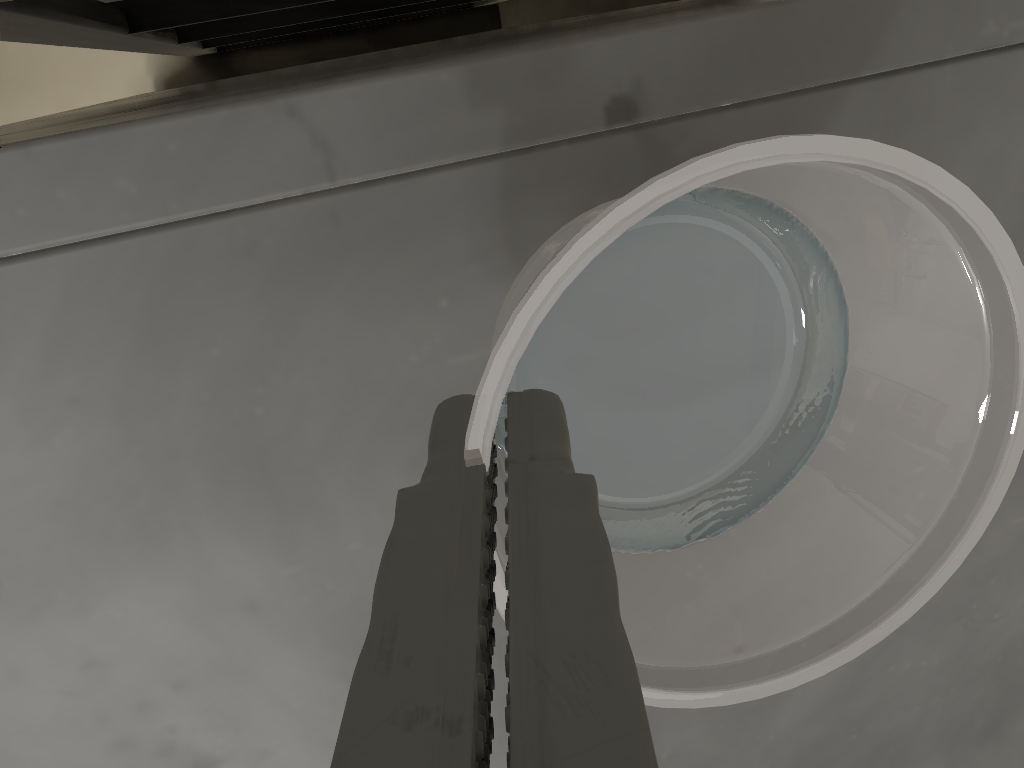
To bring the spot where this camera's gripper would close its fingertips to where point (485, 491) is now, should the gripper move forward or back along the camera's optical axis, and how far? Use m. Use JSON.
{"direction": "back", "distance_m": 0.038}

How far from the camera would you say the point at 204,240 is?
195 mm

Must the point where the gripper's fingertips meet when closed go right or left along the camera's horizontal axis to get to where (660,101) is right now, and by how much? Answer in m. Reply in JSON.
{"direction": "right", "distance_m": 0.042}

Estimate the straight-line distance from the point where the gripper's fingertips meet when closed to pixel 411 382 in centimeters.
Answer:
6.1

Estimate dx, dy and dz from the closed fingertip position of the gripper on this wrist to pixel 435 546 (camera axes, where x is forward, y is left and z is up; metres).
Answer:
(-0.056, 0.008, -0.013)

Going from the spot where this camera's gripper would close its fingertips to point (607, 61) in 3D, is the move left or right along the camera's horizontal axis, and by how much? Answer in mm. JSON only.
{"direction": "right", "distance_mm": 27}

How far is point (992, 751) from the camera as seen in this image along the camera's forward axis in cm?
36.1

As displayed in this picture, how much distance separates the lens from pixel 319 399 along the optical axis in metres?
0.217

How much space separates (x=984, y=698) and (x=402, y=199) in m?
0.326

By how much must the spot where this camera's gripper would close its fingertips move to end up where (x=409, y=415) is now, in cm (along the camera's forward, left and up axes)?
(5.8, 2.7, 0.1)

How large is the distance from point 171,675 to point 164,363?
97 millimetres

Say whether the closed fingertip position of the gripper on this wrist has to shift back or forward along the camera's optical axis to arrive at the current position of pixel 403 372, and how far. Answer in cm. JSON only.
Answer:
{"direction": "forward", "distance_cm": 5.3}

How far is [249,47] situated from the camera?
0.978 meters

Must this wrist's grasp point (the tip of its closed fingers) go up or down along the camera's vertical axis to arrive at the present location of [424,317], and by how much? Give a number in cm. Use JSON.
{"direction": "up", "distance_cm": 2.7}

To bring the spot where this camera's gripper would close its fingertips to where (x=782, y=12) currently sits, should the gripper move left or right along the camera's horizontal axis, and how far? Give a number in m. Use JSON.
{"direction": "right", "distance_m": 0.074}

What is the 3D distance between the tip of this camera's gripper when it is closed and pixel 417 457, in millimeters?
69

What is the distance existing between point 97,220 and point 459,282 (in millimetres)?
88

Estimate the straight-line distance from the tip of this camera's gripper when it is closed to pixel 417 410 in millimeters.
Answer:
63

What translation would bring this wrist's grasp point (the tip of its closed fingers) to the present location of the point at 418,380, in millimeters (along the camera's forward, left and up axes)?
(55, 24, 10)

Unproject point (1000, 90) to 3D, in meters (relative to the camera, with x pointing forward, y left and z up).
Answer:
(0.239, -0.146, 0.087)
